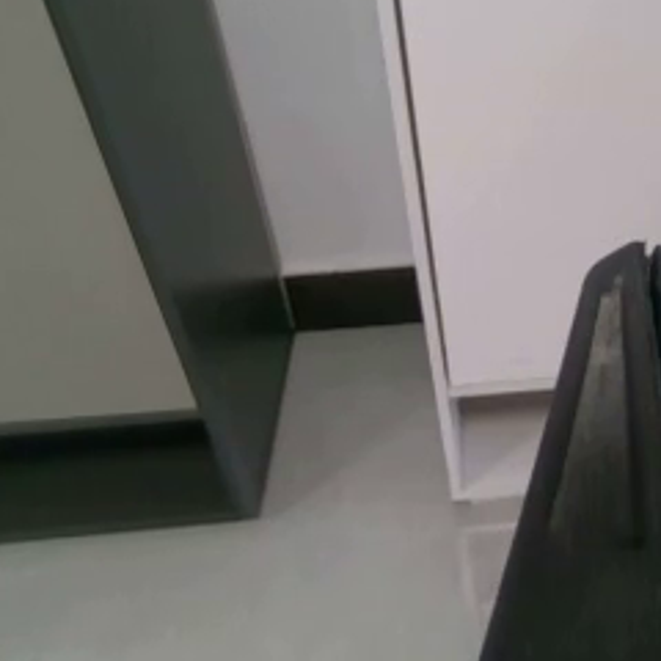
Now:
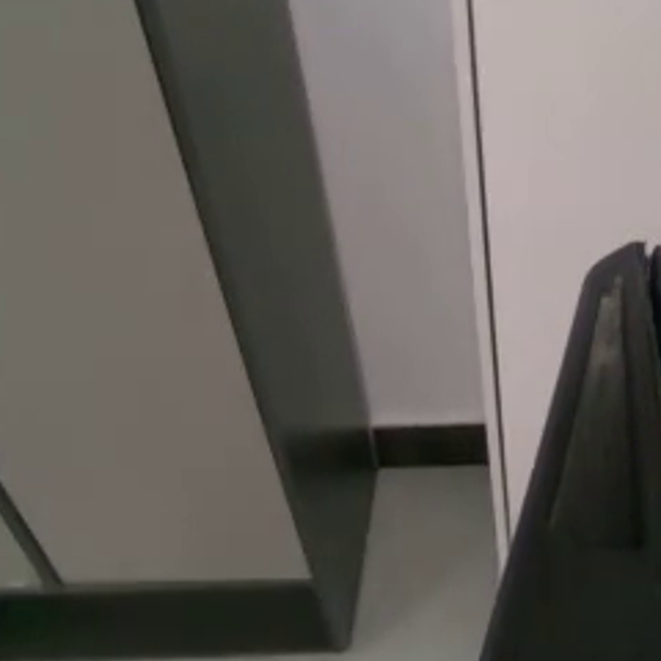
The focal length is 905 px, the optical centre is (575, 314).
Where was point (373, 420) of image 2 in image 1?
[283, 268]
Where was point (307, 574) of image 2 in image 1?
[190, 404]
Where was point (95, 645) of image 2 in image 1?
out of view
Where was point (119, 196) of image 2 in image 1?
out of view
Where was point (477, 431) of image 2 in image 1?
[408, 277]
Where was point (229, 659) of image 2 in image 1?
[108, 540]
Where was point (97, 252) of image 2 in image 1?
out of view
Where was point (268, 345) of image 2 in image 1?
[105, 56]
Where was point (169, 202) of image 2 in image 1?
out of view
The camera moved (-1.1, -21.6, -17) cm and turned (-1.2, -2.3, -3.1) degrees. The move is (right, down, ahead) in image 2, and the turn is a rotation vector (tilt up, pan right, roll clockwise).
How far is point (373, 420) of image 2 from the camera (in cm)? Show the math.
In image 1: (283, 268)
Lens distortion: small
Corrected for the turn = (283, 268) rotated by (1.2, 2.3, 3.1) degrees = (326, 235)
Disparity in y = 235 - 420 = -185 px
Pixels from centre = 235 - 314 = -79 px
Depth = (focal length · move down - pixels from centre · move ahead) / disparity = (905 · (-21.6) - (-79) · (-17)) / (-185) = (-19548 - 1343) / (-185) = -20891 / (-185) = 112.9 cm
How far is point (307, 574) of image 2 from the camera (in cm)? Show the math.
In image 1: (190, 404)
Lens distortion: small
Corrected for the turn = (190, 404) rotated by (1.2, 2.3, 3.1) degrees = (229, 364)
Disparity in y = 364 - 574 = -210 px
Pixels from centre = 364 - 314 = 50 px
Depth = (focal length · move down - pixels from centre · move ahead) / disparity = (905 · (-21.6) - 50 · (-17)) / (-210) = (-19548 - (-850)) / (-210) = -18698 / (-210) = 89.0 cm
